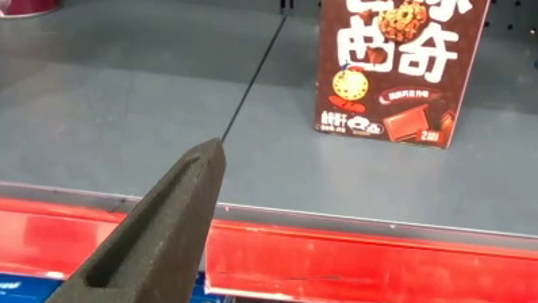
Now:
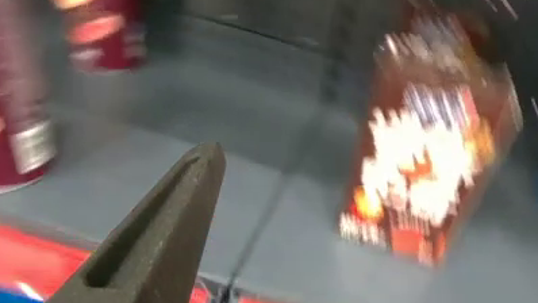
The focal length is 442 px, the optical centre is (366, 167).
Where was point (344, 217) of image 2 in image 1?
[324, 115]
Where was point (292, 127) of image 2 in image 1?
[249, 41]
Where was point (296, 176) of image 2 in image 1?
[260, 85]
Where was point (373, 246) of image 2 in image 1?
[364, 139]
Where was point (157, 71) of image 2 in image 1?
[81, 8]
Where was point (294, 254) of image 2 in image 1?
[268, 161]
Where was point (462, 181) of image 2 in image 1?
[458, 24]
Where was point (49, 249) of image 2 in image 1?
out of view
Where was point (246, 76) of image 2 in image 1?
[189, 1]
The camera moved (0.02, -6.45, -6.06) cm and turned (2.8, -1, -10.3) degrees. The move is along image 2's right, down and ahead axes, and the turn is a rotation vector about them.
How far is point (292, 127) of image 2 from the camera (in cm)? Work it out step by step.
Same point in image 1: (249, 41)
Lens distortion: small
Without the rotation = (249, 41) rotated by (-2.8, 1, 10.3) degrees = (281, 47)
Shift in y = 47 - 127 = -80 px
Pixels from centre = 47 - 167 = -120 px
Depth = (focal length * move down - pixels from centre * move ahead) / shift = (442 * (-6.45) - (-120) * (-6.06)) / (-80) = (-2850.9 - 727.2) / (-80) = -3578.1 / (-80) = 44.7 cm
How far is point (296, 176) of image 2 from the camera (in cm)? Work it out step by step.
Same point in image 1: (260, 85)
Lens distortion: small
Without the rotation = (260, 85) rotated by (-2.8, 1, 10.3) degrees = (283, 91)
Shift in y = 91 - 176 = -85 px
Pixels from centre = 91 - 167 = -76 px
Depth = (focal length * move down - pixels from centre * move ahead) / shift = (442 * (-6.45) - (-76) * (-6.06)) / (-85) = (-2850.9 - 460.56) / (-85) = -3311.46 / (-85) = 39.0 cm
